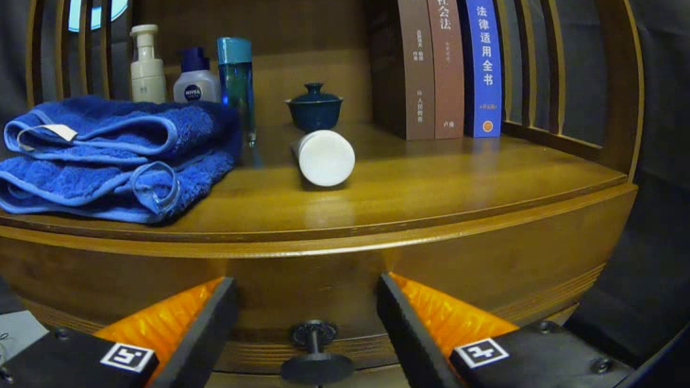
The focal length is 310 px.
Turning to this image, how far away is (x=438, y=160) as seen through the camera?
25.8 cm

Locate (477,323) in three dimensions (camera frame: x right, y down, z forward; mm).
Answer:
(49, 55, 96)

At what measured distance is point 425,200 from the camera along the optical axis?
180 mm

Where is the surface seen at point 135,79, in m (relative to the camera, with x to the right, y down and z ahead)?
(-0.247, -0.152, 0.281)

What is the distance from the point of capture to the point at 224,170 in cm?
23.0

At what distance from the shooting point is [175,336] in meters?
0.09

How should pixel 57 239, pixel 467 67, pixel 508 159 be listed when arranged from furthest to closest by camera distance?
pixel 467 67, pixel 508 159, pixel 57 239

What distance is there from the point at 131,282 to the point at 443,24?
1.256 ft

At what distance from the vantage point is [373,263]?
14.1cm

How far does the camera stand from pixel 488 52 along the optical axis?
0.30 meters

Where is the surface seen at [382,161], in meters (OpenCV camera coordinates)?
(0.032, -0.031, 0.260)

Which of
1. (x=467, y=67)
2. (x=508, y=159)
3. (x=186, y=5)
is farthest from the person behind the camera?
(x=186, y=5)

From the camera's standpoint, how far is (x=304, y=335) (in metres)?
0.14

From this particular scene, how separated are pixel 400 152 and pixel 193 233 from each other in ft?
0.67

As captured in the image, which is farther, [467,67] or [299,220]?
[467,67]

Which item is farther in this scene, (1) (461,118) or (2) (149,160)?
(1) (461,118)

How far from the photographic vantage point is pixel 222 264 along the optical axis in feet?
0.43

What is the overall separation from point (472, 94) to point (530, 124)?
83 millimetres

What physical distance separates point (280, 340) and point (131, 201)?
121 millimetres

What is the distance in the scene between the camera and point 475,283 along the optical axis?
156 mm

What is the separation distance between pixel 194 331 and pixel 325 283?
6.7 cm

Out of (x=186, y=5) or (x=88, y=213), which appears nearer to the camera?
(x=88, y=213)
